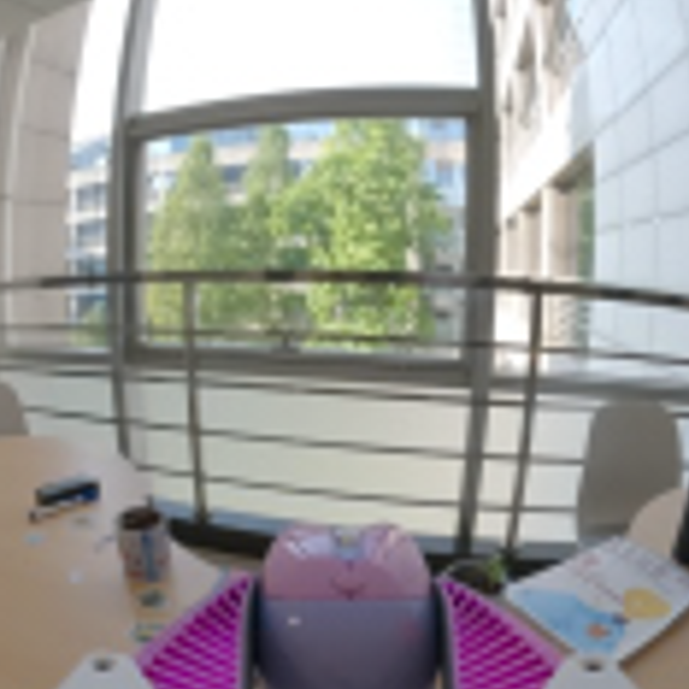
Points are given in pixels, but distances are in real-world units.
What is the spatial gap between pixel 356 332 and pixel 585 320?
86.5 centimetres

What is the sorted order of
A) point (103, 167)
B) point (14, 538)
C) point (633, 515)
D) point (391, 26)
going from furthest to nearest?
point (103, 167), point (391, 26), point (633, 515), point (14, 538)

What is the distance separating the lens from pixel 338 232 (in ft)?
6.303

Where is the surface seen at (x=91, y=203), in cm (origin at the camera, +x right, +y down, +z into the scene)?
(-120.9, -70.5, 220.7)

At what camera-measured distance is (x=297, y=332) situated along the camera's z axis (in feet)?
6.504

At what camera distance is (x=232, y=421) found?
2.042m

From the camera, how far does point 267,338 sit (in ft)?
6.653

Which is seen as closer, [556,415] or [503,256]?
[556,415]

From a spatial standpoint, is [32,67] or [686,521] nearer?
[686,521]

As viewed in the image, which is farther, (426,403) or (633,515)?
(426,403)

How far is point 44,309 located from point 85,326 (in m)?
0.358

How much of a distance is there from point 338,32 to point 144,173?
103.2cm

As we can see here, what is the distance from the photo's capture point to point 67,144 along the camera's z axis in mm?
2212

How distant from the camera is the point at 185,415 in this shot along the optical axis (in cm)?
208.2

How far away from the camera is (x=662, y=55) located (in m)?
1.859

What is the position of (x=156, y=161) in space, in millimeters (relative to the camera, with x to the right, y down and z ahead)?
(-828, -827, 2087)

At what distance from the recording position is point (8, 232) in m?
2.320

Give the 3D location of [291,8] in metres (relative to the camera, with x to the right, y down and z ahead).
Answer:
(-0.219, -1.433, 1.832)

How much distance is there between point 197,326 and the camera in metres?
2.019

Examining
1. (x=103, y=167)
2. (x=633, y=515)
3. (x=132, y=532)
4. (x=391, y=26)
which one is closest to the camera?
(x=132, y=532)

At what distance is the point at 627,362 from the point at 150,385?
1.975 m

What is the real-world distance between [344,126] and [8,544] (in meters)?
1.779

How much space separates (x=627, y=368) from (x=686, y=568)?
1.319 metres
